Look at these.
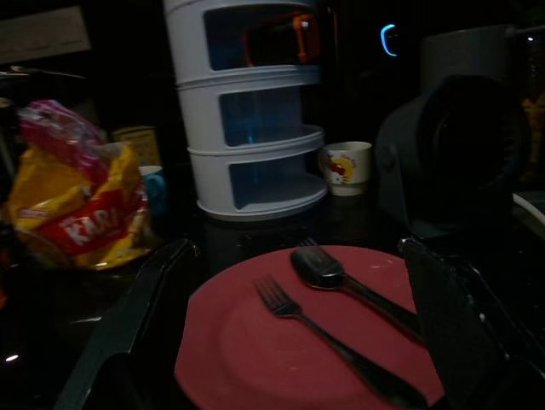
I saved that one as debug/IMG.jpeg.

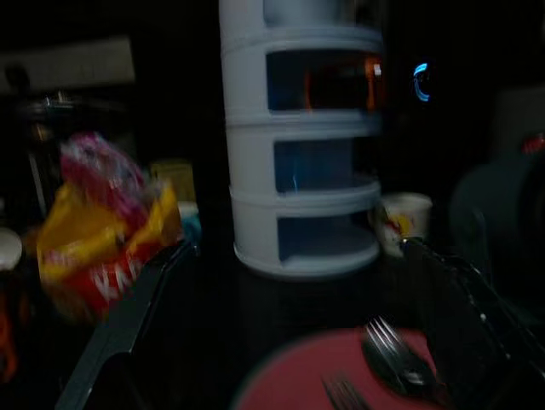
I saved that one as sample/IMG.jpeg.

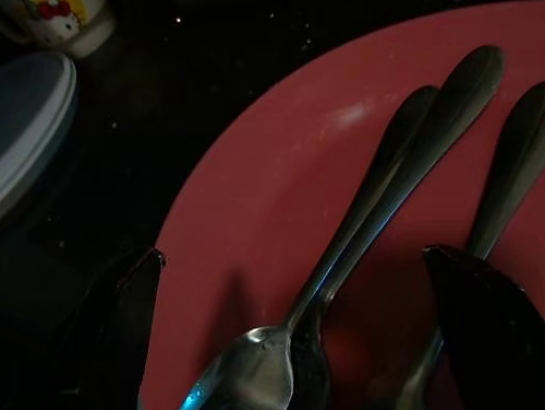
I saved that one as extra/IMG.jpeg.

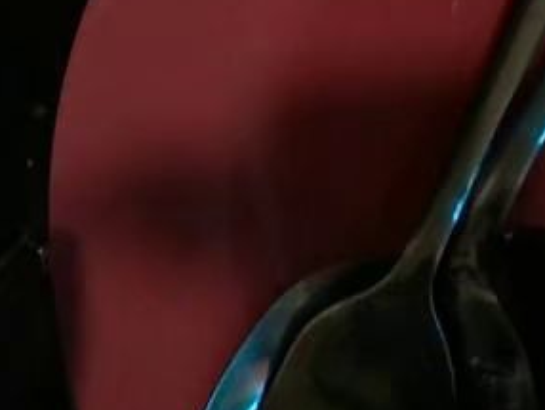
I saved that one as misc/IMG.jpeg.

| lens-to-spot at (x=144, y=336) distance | 10.8cm. |
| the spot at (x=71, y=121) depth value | 11.3cm. |
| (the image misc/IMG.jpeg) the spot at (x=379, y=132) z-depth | 12.8cm. |
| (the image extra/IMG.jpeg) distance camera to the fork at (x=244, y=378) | 13.4cm. |
